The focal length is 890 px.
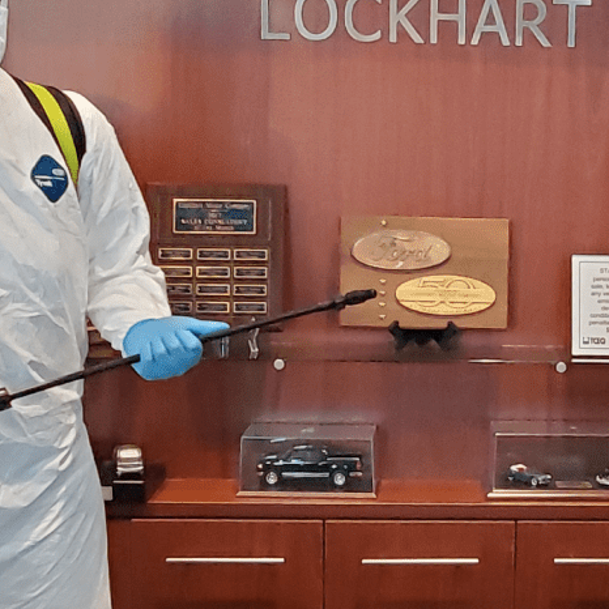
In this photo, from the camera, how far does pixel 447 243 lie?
2118mm

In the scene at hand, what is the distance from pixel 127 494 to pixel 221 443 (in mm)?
314

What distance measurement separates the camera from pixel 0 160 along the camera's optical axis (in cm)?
134

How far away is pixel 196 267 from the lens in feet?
6.86

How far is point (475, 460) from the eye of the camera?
223 centimetres

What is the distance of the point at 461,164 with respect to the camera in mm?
2134

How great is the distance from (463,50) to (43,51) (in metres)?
0.99

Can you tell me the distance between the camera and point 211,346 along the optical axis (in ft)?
6.83

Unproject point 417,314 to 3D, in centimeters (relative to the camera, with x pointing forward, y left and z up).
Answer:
(213, -27, -2)

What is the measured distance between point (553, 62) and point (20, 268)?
137 cm

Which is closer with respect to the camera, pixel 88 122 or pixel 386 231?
pixel 88 122

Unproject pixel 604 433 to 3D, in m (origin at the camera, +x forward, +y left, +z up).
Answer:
(2.08, -0.71, -0.30)

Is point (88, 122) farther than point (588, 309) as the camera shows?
No

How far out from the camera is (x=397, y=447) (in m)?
2.24

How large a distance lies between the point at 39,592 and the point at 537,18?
162 centimetres

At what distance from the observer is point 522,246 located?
2.16 meters

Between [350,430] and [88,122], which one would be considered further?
[350,430]

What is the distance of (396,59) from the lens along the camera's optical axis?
2.11m

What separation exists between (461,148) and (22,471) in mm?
1269

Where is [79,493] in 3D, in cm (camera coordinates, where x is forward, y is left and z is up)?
(143, 35, -30)

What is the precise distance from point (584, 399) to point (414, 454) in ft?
1.46
